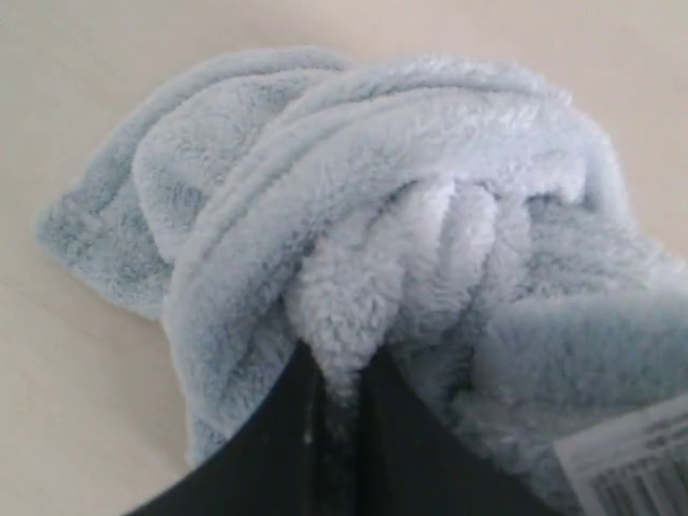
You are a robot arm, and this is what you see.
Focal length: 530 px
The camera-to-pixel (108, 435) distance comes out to 7.1 inches.
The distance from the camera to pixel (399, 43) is 8.5 inches.
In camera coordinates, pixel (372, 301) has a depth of 4.1 inches.
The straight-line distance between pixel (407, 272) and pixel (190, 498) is 2.5 inches.
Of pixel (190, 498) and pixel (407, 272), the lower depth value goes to pixel (190, 498).
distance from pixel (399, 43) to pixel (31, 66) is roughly 5.7 inches
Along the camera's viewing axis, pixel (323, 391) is 3.8 inches out.
